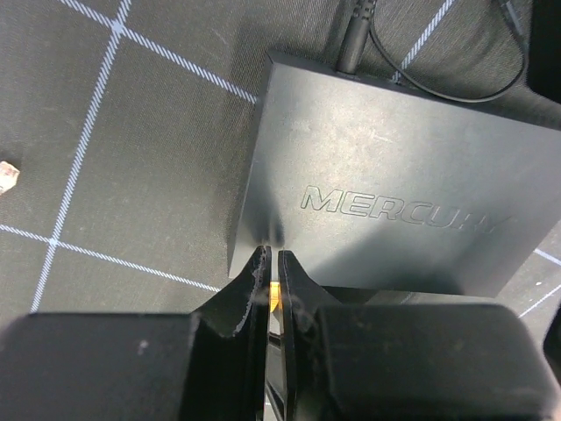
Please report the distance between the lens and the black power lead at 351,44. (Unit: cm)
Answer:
about 12.6 cm
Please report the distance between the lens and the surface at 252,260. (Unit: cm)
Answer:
about 12.3 cm
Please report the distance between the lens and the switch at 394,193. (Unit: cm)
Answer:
about 14.1 cm
